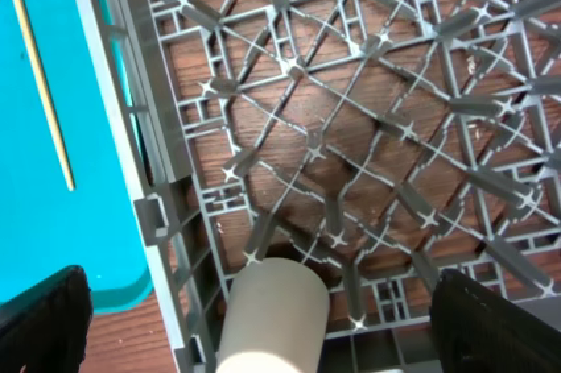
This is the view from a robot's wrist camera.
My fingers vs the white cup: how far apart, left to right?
0.006 m to the right
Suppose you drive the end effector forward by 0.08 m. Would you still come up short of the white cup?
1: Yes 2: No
1
